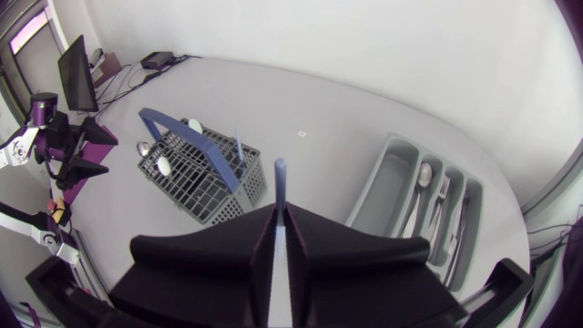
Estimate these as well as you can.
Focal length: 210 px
**Looking at this photo, what's the depth of the spot at <184, 172>, in m?**
around 0.322 meters

**Give me the range from the camera to the spot at <190, 56>. Give it in m.**
around 0.938 meters

**From the camera, how far is the spot at <152, 62>, in m?**
around 0.874 meters

**Judging from the image, how far is the spot at <184, 172> from the spot at <383, 194>, in m?**
around 0.387 meters

**Is the spot at <383, 194> at a shallower depth than the spot at <397, 230>? Yes or no?**
no

**The spot at <252, 104> is less than 0.48 meters from camera, true? Yes or no?**
no

**From where this photo was taken, how far away is the spot at <191, 159>, in m?**
around 0.336 meters

